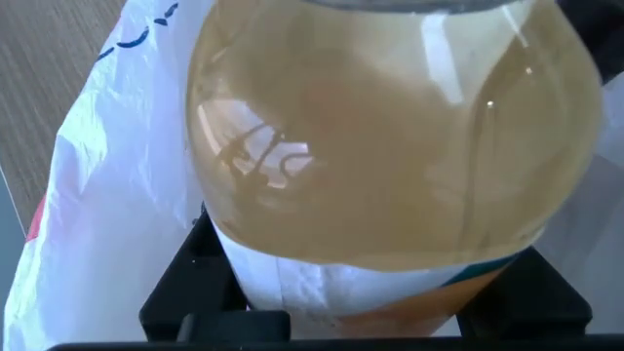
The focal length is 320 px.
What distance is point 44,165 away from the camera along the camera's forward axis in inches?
7.17

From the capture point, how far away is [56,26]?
0.229 m

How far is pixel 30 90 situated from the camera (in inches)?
7.98

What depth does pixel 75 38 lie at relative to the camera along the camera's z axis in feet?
0.744

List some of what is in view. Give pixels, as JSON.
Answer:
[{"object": "bottle", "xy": [391, 146]}, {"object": "shopping bag", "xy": [107, 195]}]

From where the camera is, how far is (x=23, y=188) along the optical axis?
17.4 cm
